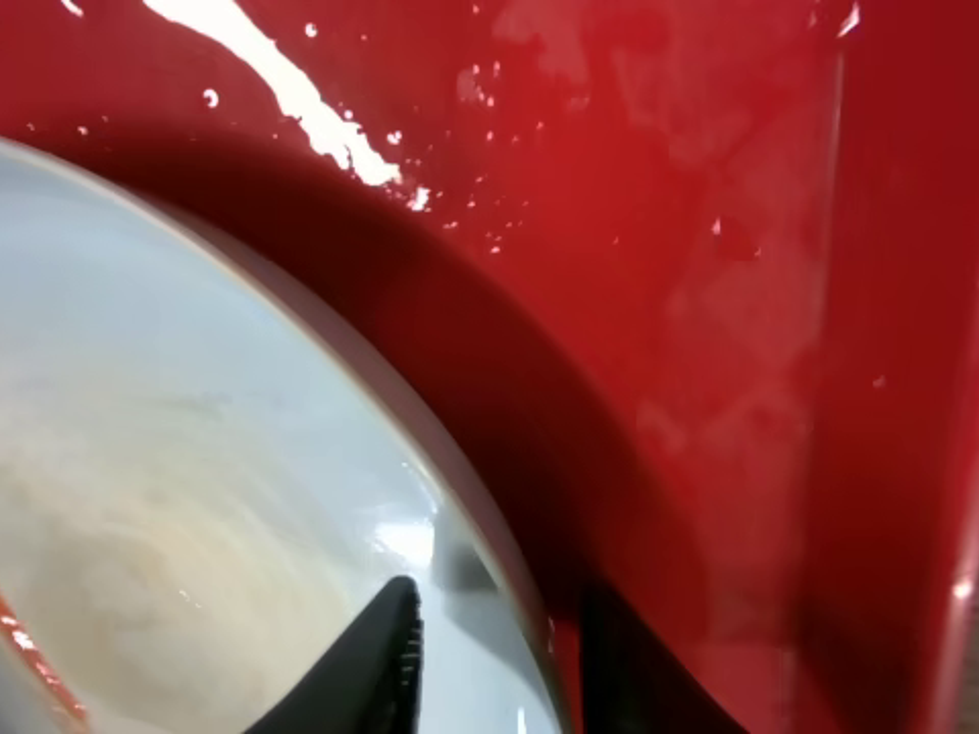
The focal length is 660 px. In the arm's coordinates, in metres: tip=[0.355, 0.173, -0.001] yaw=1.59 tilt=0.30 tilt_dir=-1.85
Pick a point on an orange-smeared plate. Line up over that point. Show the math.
Orange-smeared plate: pixel (160, 408)
Spot straight below the gripper: (498, 607)
Error right in the picture ≈ -0.054 m
Error up in the picture ≈ 0.025 m
Picture right, in the arm's axes = (cos(yaw), sin(yaw)) = (cos(1.59), sin(1.59)) = (-0.019, 1.000)
Picture up, in the arm's axes = (-sin(yaw), cos(yaw)) = (-1.000, -0.019)
Move = error right × picture right + error up × picture up = -0.054 × (-0.019, 1.000) + 0.025 × (-1.000, -0.019) = (-0.024, -0.054) m
New position = tip + move = (0.355, 0.173) + (-0.024, -0.054) = (0.331, 0.119) m
Length of the move = √((-0.024)² + (-0.054)²) = 0.059 m
Lined up to begin with (within 0.02 m)? 0.059 ≥ 0.02, so no
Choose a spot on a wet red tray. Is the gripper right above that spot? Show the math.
Wet red tray: pixel (710, 306)
Spot straight below the gripper: (498, 607)
Error right in the picture ≈ 0.024 m
Error up in the picture ≈ 0.046 m
Picture right, in the arm's axes = (cos(yaw), sin(yaw)) = (cos(1.59), sin(1.59)) = (-0.019, 1.000)
Picture up, in the arm's axes = (-sin(yaw), cos(yaw)) = (-1.000, -0.019)
Move = error right × picture right + error up × picture up = 0.024 × (-0.019, 1.000) + 0.046 × (-1.000, -0.019) = (-0.046, 0.023) m
New position = tip + move = (0.355, 0.173) + (-0.046, 0.023) = (0.309, 0.196) m
Length of the move = √((-0.046)² + 0.023²) = 0.051 m
Lined up (within 0.02 m)? 0.051 ≥ 0.02, so no
